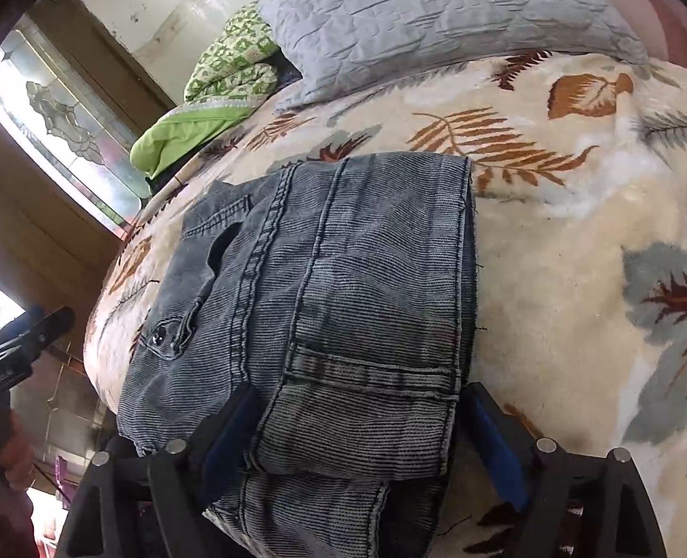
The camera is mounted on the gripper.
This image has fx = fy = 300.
<question>Quick check: how far is the spot at (293, 289) from the leaf-patterned bedspread at (567, 253) (cm)?</question>
<answer>13.7 centimetres</answer>
<question>Quick check: how far is the spot at (171, 435) from the spot at (288, 97) (cm)?</question>
<answer>62.3 centimetres</answer>
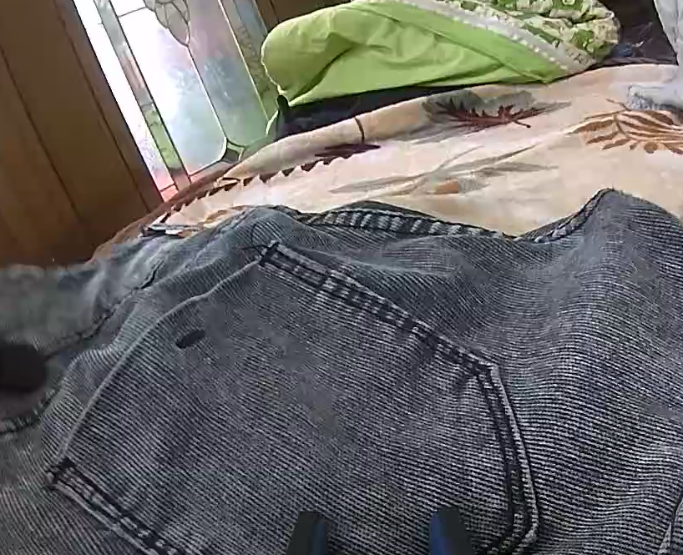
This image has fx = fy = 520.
<question>Quick check: how far is the green folded quilt at (407, 46) from the spot at (433, 236) (cm)?</question>
<answer>43.6 centimetres</answer>
<question>Quick check: how far is the spot at (494, 100) from the spot at (509, 380) (cm)?</question>
<answer>46.3 centimetres</answer>
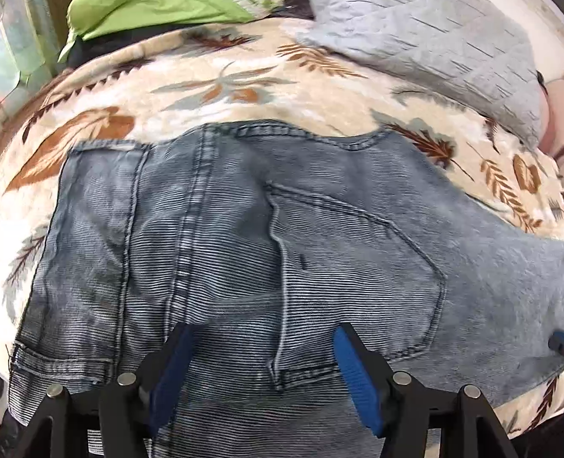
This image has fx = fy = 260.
<question>Quick check: how far is the leaf-print blanket at (221, 92) from the spot at (203, 428) (cm)?</question>
<answer>31.3 centimetres</answer>
<question>Quick check: how far is the folded pants at (305, 266) from the spot at (291, 76) (cm)?</question>
<answer>28.9 centimetres</answer>
